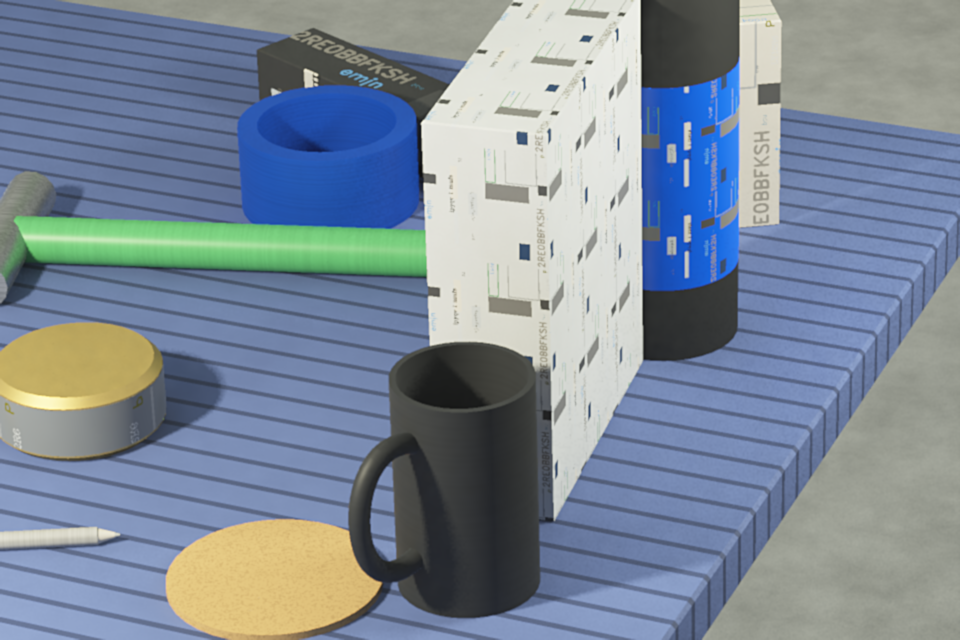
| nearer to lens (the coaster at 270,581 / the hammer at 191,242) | the coaster |
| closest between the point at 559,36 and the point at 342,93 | the point at 559,36 |
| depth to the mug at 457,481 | 1.60 metres |
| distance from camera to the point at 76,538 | 1.69 metres |
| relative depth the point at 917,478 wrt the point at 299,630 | 1.49 metres |
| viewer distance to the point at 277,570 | 1.67 metres |
